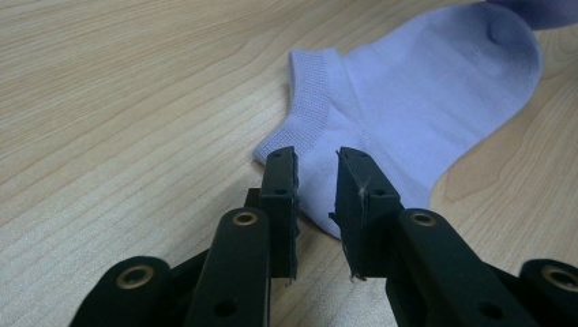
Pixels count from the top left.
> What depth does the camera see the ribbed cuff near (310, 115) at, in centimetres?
Its depth is about 12.7 centimetres.
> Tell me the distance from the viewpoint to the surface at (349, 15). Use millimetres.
The depth is 190 millimetres.
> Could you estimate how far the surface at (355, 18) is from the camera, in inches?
Roughly 7.5 inches from the viewpoint.
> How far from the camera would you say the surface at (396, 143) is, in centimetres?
Roughly 14.2 centimetres.
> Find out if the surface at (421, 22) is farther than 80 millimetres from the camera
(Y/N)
Y
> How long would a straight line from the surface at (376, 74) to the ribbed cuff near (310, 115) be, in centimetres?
The distance is about 6.0 centimetres.
